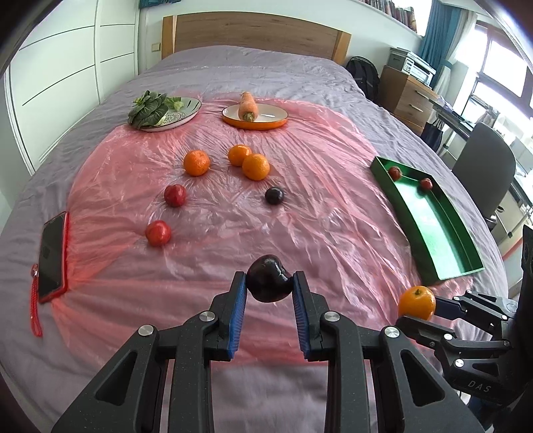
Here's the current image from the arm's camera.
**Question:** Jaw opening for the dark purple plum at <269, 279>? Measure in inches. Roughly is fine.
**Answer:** Approximately 1 inch

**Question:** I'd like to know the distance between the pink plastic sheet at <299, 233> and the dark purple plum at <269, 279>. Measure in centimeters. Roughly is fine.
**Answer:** Approximately 16 centimeters

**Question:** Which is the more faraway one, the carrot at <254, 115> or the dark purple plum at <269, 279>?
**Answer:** The carrot

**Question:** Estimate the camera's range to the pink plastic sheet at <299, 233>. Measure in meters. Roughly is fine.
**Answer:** Approximately 0.26 meters

